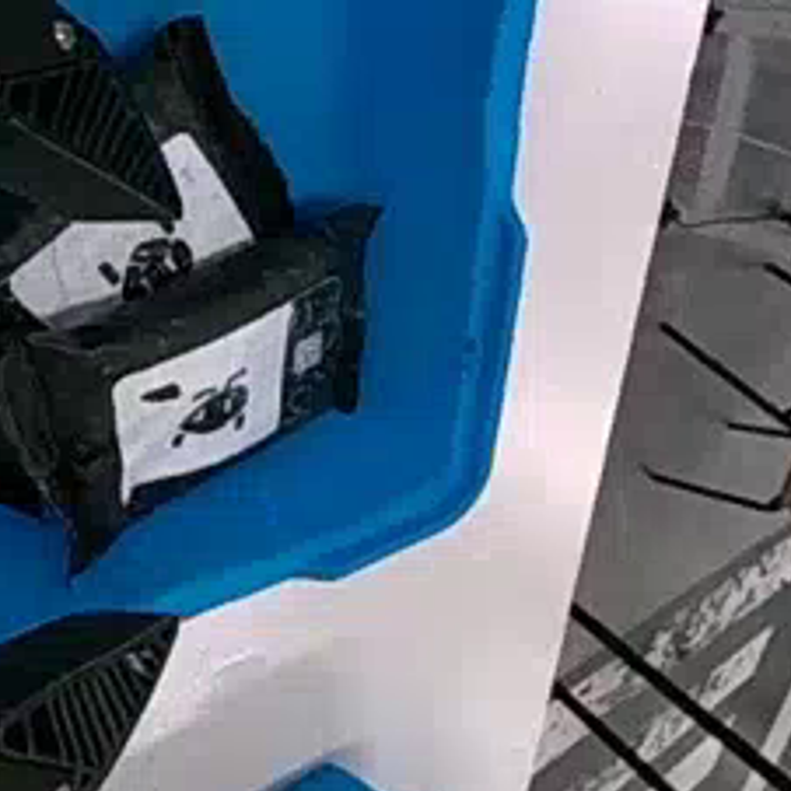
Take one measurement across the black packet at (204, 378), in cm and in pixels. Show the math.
Real span ≈ 12.9 cm
Opposite edges: (25, 468), (363, 299)
Span in pixels = √((363 − 25)² + (468 − 299)²) = 378 px
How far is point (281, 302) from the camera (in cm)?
24.7
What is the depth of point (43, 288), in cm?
20.3
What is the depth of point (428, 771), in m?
0.555
